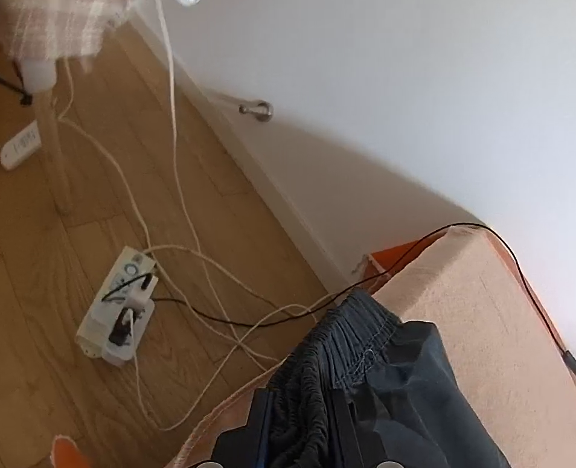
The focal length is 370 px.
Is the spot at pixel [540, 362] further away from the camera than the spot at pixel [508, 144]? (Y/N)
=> N
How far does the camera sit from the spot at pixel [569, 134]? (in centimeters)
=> 44.3 centimetres
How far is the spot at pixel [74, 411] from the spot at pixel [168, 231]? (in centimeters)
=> 34.1 centimetres
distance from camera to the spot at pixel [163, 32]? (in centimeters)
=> 92.2 centimetres
